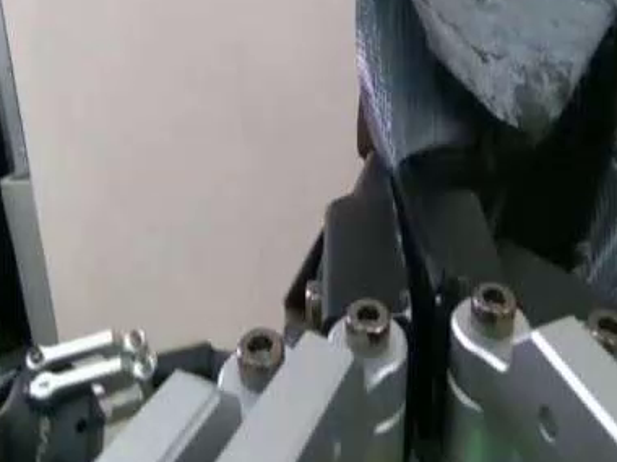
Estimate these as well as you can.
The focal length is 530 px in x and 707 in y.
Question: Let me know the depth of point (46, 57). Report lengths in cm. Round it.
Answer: 54

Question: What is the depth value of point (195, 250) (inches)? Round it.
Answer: 20

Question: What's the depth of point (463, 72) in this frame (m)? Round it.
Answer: 0.11

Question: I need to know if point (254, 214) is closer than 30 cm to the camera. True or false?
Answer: False

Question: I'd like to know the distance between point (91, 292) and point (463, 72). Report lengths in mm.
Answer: 543

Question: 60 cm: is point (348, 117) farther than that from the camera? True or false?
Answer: False

